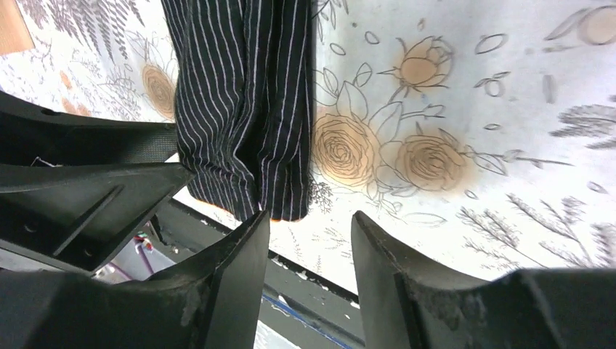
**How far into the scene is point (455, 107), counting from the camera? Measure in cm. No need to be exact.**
11

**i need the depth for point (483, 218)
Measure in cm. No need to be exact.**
13

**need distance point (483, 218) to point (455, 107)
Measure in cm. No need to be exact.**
5

